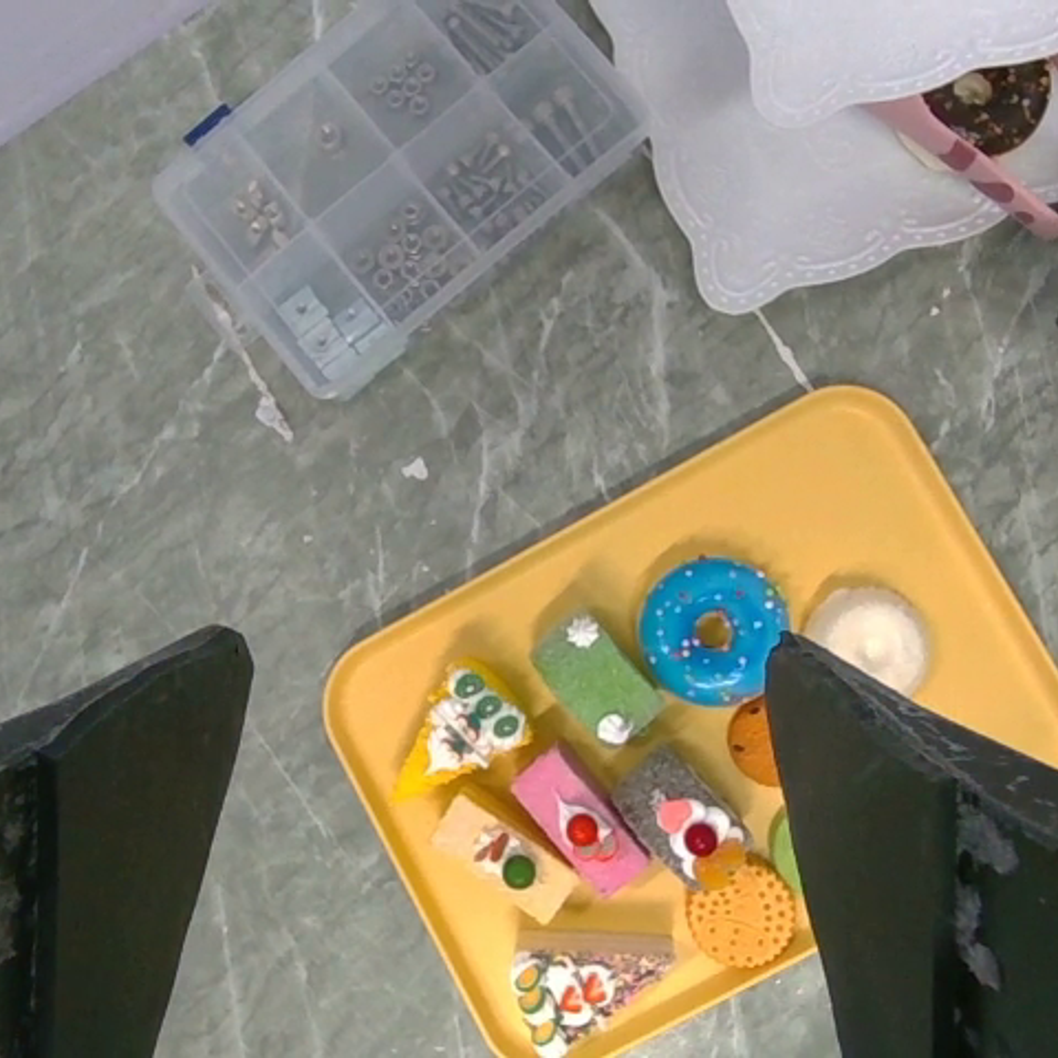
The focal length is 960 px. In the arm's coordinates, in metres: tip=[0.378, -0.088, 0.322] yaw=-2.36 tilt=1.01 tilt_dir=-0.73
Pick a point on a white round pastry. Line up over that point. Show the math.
White round pastry: pixel (862, 622)
Where the gripper would land: (583, 647)
Offset right in the picture ≈ 0.122 m
Offset up in the picture ≈ 0.012 m
Picture right, in the arm's axes = (cos(yaw), sin(yaw)) = (cos(-2.36), sin(-2.36)) = (-0.710, -0.704)
Picture up, in the arm's axes = (-sin(yaw), cos(yaw)) = (0.704, -0.710)
Move = offset right × picture right + offset up × picture up = 0.122 × (-0.710, -0.704) + 0.012 × (0.704, -0.710) = (-0.078, -0.094) m
New position = tip + move = (0.378, -0.088) + (-0.078, -0.094) = (0.300, -0.182) m
Distance to move = √((-0.078)² + (-0.094)²) = 0.122 m
Lined up before moving (within 0.02 m)? 0.122 ≥ 0.02, so no
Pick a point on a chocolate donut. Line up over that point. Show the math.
Chocolate donut: pixel (992, 104)
Where the gripper would land: (583, 647)
Offset right in the picture ≈ 0.184 m
Offset up in the picture ≈ 0.243 m
Picture right, in the arm's axes = (cos(yaw), sin(yaw)) = (cos(-2.36), sin(-2.36)) = (-0.710, -0.704)
Picture up, in the arm's axes = (-sin(yaw), cos(yaw)) = (0.704, -0.710)
Move = offset right × picture right + offset up × picture up = 0.184 × (-0.710, -0.704) + 0.243 × (0.704, -0.710) = (0.040, -0.302) m
New position = tip + move = (0.378, -0.088) + (0.040, -0.302) = (0.418, -0.390) m
Distance to move = √(0.040² + (-0.302)²) = 0.305 m
Lined up before moving (within 0.02 m)? 0.305 ≥ 0.02, so no
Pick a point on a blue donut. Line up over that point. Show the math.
Blue donut: pixel (719, 594)
Where the gripper would land: (583, 647)
Offset right in the picture ≈ 0.059 m
Offset up in the picture ≈ 0.024 m
Picture right, in the arm's axes = (cos(yaw), sin(yaw)) = (cos(-2.36), sin(-2.36)) = (-0.710, -0.704)
Picture up, in the arm's axes = (-sin(yaw), cos(yaw)) = (0.704, -0.710)
Move = offset right × picture right + offset up × picture up = 0.059 × (-0.710, -0.704) + 0.024 × (0.704, -0.710) = (-0.025, -0.059) m
New position = tip + move = (0.378, -0.088) + (-0.025, -0.059) = (0.353, -0.147) m
Distance to move = √((-0.025)² + (-0.059)²) = 0.064 m
Lined up before moving (within 0.02 m)? 0.064 ≥ 0.02, so no
